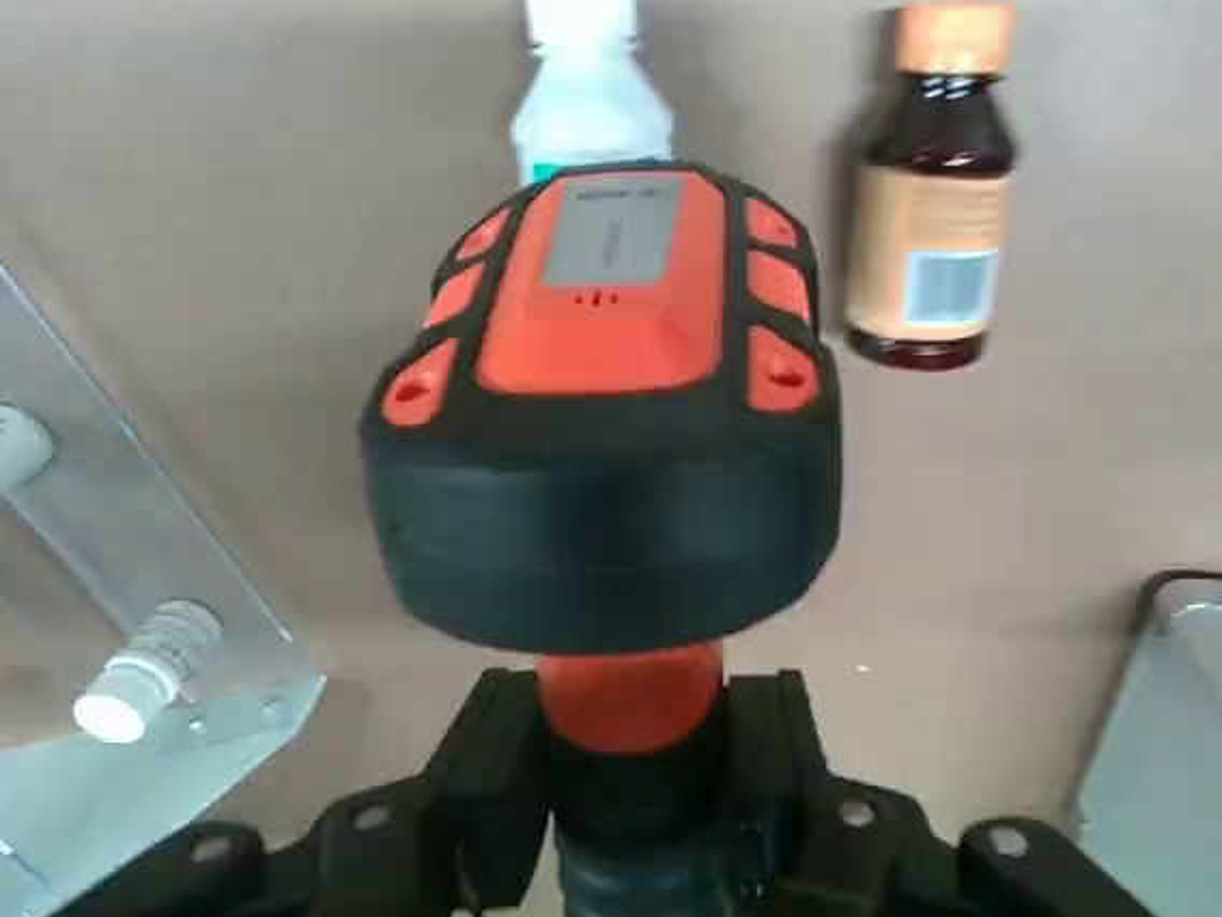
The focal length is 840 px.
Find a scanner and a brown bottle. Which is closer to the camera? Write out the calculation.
Scanner: pixel (605, 418), depth ≈ 8.5 cm
Brown bottle: pixel (934, 194), depth ≈ 22.4 cm
Comparison: 8.5 < 22.4
Closer to the camera: scanner
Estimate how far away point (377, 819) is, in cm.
9.9
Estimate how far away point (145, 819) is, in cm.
35.7
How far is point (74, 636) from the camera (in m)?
0.380
